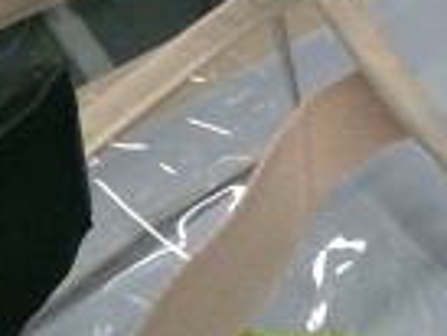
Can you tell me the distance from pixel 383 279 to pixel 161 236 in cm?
11.8

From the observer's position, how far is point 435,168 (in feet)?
1.165

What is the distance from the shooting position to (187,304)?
16.4 cm

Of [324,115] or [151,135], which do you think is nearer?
[324,115]

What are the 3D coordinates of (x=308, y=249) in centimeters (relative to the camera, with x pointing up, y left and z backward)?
(-3.9, -4.1, -34.5)

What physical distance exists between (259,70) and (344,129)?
0.838 ft

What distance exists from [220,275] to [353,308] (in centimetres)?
16.3

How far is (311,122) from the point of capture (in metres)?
0.197

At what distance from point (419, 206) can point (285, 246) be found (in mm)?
174

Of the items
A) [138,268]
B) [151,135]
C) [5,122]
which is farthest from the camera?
[151,135]

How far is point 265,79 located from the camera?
1.449 ft

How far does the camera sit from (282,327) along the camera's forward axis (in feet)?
1.052

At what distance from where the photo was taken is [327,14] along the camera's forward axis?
0.602 feet

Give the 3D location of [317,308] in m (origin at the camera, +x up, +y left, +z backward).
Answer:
(-0.062, -0.043, -0.321)

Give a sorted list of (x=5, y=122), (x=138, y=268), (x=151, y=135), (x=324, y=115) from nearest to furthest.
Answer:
(x=5, y=122)
(x=324, y=115)
(x=138, y=268)
(x=151, y=135)

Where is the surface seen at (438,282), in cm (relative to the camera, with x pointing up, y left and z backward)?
(-5.2, -9.6, -31.1)

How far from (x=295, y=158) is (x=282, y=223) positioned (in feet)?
0.062

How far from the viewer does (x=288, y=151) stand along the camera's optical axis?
7.52 inches

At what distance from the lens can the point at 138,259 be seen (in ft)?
1.228

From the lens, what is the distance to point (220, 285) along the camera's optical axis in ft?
0.553

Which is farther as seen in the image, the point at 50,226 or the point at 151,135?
the point at 151,135
